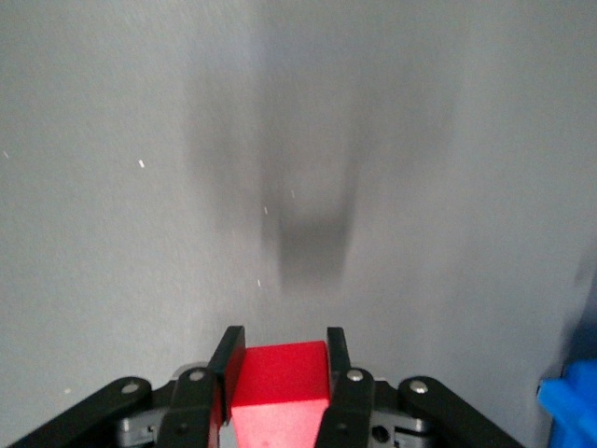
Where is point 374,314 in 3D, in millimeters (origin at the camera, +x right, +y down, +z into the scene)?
(47, 57, 232)

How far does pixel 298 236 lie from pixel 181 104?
95mm

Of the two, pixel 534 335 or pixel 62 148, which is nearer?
pixel 62 148

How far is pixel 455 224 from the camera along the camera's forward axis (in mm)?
224

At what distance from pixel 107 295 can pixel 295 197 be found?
121 millimetres

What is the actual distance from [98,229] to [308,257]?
117mm

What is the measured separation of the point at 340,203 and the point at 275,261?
0.168 feet

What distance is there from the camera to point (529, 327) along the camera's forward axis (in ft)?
0.825

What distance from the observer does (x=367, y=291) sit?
227 mm

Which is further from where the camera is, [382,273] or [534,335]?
[534,335]

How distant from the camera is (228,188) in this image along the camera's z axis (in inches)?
7.82

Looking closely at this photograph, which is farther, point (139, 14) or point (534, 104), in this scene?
point (534, 104)

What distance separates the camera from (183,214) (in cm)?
19.9

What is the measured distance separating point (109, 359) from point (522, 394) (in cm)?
28.8

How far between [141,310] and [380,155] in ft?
0.541

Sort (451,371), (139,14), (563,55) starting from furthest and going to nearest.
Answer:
(451,371)
(563,55)
(139,14)

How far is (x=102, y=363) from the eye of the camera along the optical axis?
21.5 centimetres

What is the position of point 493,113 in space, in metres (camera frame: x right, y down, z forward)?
(0.112, -0.065, 0.209)

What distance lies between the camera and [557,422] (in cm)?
26.7

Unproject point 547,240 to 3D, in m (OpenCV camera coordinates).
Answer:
(0.162, 0.010, 0.236)

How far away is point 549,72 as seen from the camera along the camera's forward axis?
20.7cm

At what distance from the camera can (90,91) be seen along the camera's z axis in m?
0.177

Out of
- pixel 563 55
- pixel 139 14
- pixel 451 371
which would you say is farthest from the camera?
pixel 451 371
